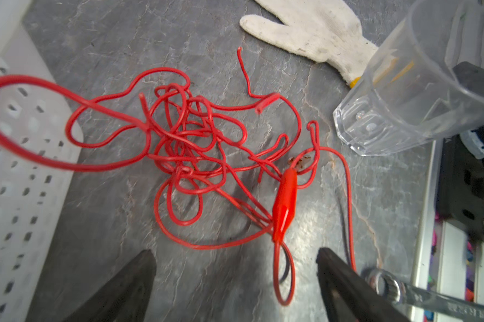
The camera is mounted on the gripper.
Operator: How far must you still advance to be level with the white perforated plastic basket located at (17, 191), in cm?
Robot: ~1.1 centimetres
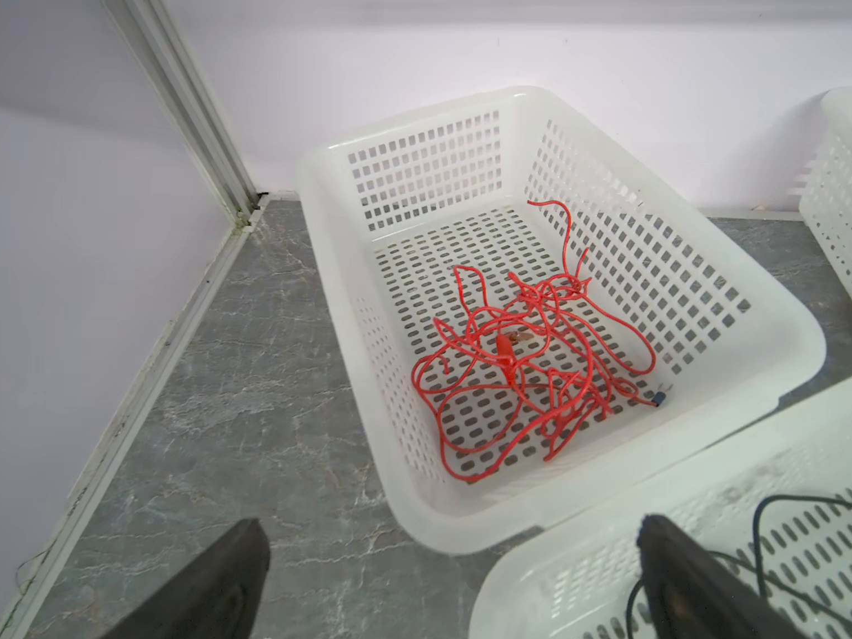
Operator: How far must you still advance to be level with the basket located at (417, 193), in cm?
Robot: ~36.5 centimetres
